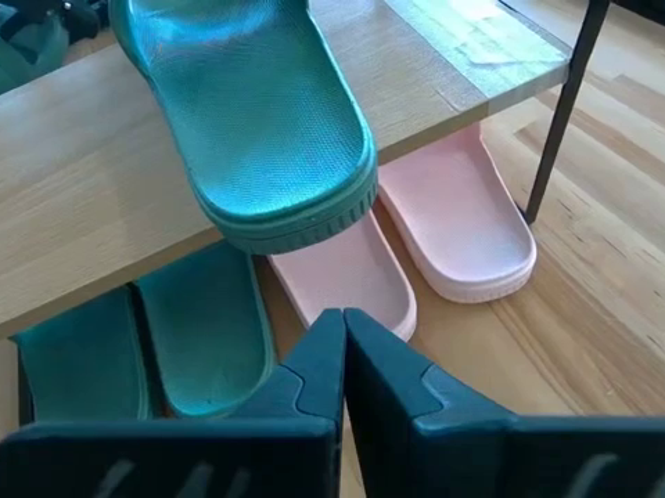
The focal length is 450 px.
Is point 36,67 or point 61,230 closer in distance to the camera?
point 61,230

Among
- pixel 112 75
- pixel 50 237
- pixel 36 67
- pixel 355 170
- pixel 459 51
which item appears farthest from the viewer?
pixel 36 67

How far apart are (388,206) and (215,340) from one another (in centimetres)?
16.6

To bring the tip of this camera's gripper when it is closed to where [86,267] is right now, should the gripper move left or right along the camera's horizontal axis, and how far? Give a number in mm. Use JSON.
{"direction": "left", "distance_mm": 120}

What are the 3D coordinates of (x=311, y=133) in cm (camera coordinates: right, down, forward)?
(-1.0, -5.0, 19.4)

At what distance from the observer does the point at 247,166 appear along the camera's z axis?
7.44 inches

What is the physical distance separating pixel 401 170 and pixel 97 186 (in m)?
0.231

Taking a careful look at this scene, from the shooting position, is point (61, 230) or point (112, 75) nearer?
point (61, 230)

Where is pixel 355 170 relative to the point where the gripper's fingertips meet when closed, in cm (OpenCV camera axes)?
(0.5, -4.9, 6.6)

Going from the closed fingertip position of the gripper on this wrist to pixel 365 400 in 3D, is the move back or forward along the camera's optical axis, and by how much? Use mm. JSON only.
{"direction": "back", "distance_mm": 28}

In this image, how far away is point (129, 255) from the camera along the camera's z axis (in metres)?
0.204

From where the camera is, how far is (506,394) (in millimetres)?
285

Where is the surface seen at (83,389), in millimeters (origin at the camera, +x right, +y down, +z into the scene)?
(-176, 100, 304)

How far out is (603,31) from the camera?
442mm

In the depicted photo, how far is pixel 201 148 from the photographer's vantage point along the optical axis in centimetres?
19.9

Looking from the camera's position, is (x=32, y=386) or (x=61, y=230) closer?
(x=61, y=230)

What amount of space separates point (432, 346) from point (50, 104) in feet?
0.995

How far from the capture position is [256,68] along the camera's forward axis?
0.226 m

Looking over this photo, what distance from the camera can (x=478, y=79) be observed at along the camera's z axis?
0.235m

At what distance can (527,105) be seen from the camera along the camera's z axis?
0.407m

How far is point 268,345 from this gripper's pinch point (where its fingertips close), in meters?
0.207

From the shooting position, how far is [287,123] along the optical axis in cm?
20.1

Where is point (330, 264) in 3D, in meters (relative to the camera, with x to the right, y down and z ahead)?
(-0.002, 0.012, 0.329)

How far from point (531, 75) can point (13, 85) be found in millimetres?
541

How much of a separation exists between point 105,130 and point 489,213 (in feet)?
0.868

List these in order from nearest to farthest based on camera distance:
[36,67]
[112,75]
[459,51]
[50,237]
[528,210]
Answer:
[50,237] < [459,51] < [112,75] < [528,210] < [36,67]

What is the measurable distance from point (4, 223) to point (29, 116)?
94 millimetres
